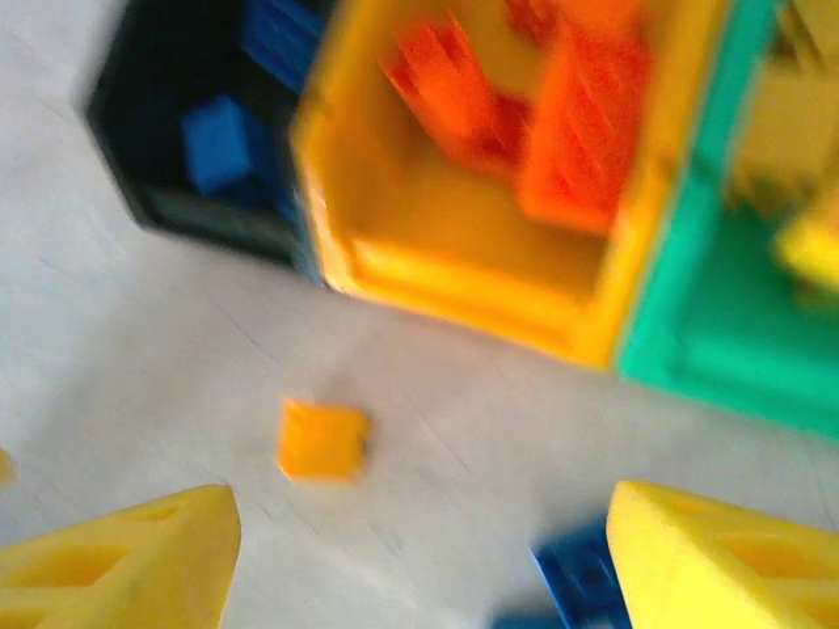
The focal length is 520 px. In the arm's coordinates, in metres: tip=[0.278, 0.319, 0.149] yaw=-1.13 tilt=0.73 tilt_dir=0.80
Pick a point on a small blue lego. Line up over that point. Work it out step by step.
Small blue lego: at (228, 147)
Spot straight below the gripper: (515, 463)
Error right in the picture ≈ -0.125 m
Error up in the picture ≈ 0.150 m
Picture right, in the arm's axes = (cos(yaw), sin(yaw)) = (cos(-1.13), sin(-1.13)) = (0.427, -0.904)
Picture up, in the arm's axes = (-sin(yaw), cos(yaw)) = (0.904, 0.427)
Move = error right * picture right + error up * picture up = -0.125 * (0.427, -0.904) + 0.150 * (0.904, 0.427) = (0.082, 0.177) m
Goal = tip + move = (0.278, 0.319) + (0.082, 0.177) = (0.360, 0.496) m
Length of the move = sqrt(0.082^2 + 0.177^2) = 0.195 m
Lined up to begin with (within 0.02 m)? 0.195 >= 0.02, so no
